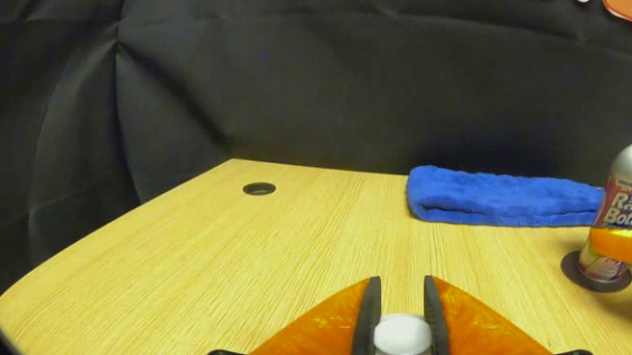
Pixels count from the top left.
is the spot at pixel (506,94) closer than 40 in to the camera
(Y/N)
Y
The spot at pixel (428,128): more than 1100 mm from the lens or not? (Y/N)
N
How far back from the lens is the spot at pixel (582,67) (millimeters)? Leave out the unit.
360
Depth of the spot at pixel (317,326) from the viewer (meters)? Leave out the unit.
0.109
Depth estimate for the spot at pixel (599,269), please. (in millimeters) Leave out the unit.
212
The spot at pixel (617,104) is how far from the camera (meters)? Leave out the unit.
0.355
